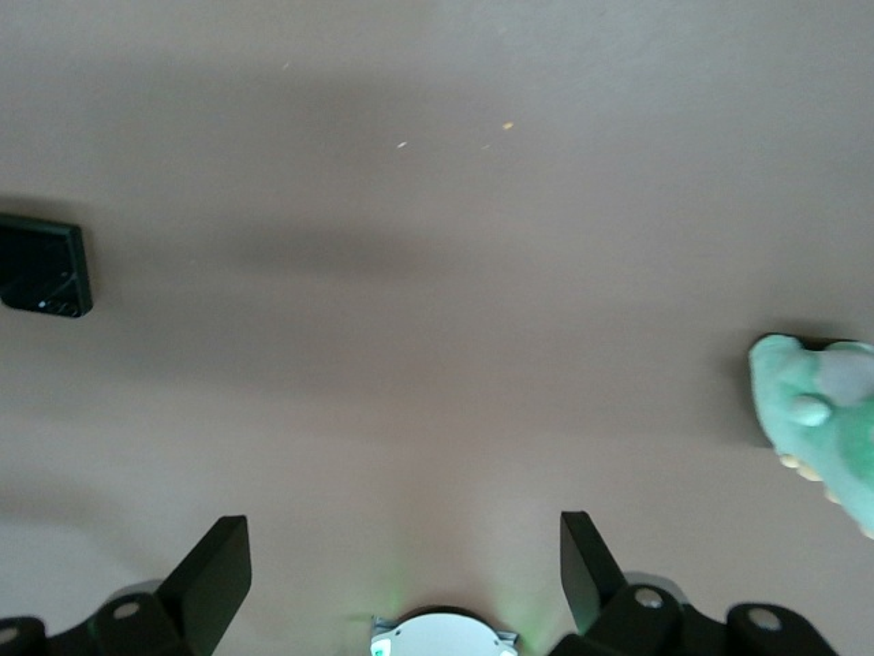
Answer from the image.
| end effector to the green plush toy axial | 23.6 cm |
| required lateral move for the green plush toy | Right |
